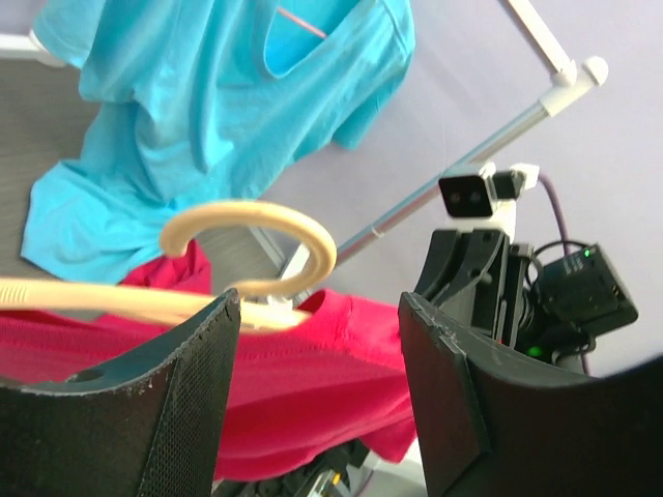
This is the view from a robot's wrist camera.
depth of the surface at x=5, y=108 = 566 mm.
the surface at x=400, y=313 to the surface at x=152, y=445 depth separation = 74 mm.
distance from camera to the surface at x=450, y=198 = 335 mm.
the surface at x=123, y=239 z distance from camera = 569 mm.
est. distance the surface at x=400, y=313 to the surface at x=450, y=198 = 213 mm.
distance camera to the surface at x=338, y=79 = 572 mm.
